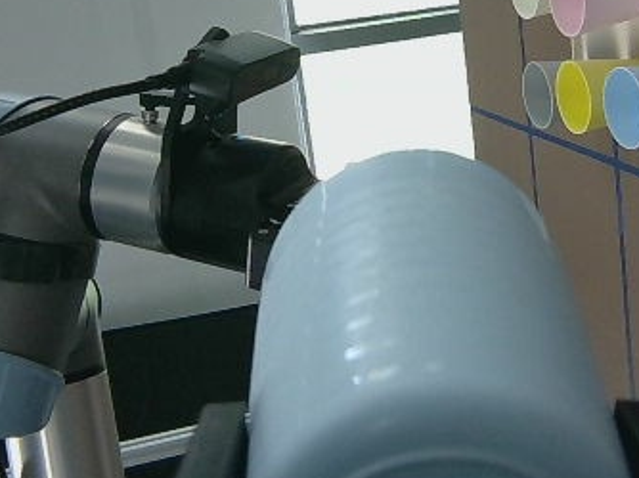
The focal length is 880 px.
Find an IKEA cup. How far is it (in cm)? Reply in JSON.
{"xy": [578, 77], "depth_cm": 89.8}
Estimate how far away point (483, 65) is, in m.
1.385
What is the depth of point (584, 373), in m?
0.129
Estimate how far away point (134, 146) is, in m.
0.466
